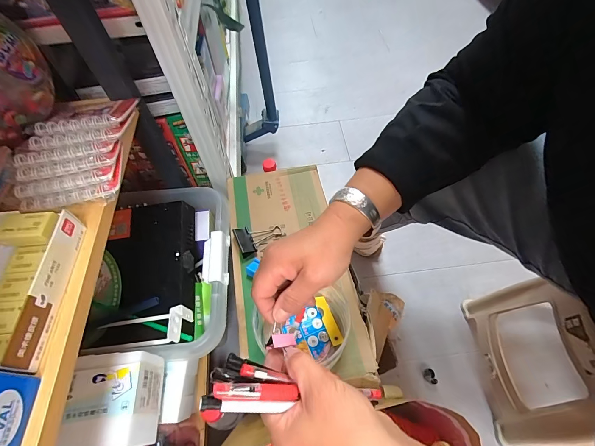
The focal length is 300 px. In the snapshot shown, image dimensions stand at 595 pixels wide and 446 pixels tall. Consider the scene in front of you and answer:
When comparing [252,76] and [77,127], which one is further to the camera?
[252,76]

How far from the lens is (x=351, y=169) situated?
101.4 cm

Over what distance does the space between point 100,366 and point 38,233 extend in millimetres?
198

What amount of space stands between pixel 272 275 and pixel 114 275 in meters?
0.354

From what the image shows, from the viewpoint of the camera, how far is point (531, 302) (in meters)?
0.528

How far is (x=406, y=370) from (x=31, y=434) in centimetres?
65.4

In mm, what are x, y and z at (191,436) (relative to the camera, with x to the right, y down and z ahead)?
(-186, 374, 527)

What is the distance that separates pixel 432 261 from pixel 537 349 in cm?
28.1

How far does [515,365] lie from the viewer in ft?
2.117

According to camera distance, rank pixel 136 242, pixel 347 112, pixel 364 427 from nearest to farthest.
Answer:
pixel 364 427 → pixel 136 242 → pixel 347 112

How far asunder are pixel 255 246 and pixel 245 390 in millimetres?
305

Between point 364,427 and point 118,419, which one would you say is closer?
point 364,427

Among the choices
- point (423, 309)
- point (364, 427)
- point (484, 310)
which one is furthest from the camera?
point (423, 309)

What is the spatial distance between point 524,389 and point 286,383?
2.086ft

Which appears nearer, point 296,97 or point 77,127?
point 77,127

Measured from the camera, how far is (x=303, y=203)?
1.873ft

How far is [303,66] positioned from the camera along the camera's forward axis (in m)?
1.323

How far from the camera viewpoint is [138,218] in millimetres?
515

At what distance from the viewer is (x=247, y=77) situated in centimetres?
120.1

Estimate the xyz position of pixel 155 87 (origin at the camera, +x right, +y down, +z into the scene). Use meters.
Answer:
(-0.242, -0.232, 0.512)

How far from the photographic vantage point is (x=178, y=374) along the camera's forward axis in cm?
44.6

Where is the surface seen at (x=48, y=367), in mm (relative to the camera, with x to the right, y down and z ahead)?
(-198, 115, 239)

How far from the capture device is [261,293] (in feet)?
0.902
